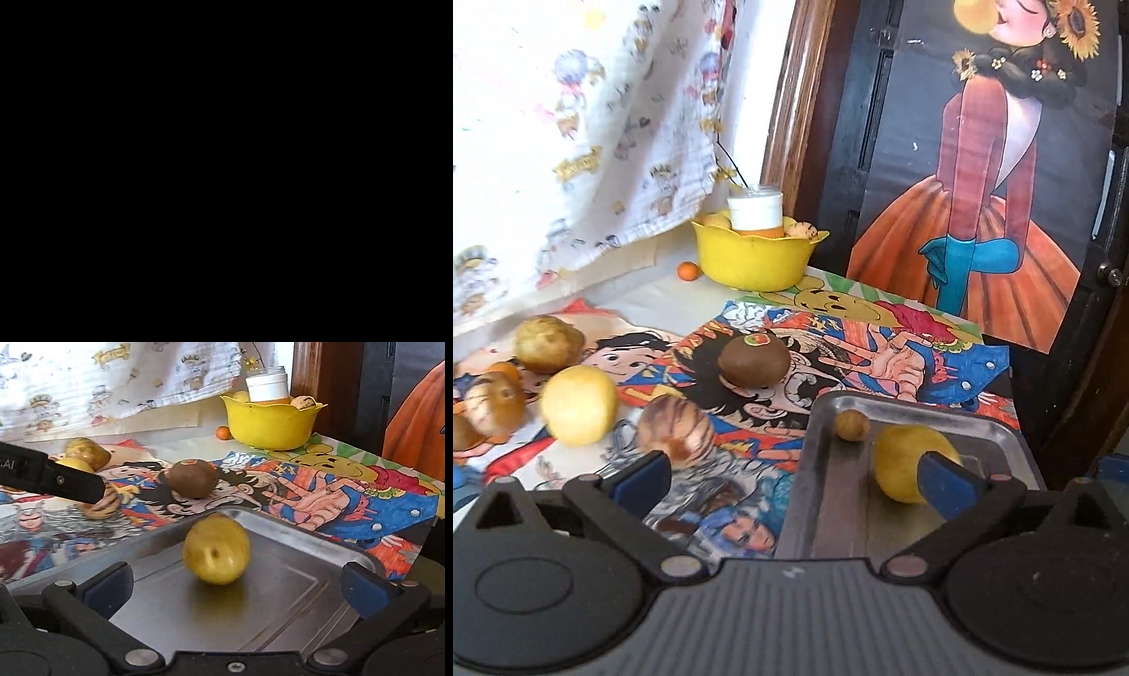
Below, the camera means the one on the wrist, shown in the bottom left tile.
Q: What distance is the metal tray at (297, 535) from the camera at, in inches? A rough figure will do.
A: 13 inches
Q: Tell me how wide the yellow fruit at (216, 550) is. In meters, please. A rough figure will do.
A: 0.05 meters
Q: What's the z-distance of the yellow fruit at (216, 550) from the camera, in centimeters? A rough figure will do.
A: 24 centimeters
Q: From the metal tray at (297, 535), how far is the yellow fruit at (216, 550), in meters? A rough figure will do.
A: 0.11 meters
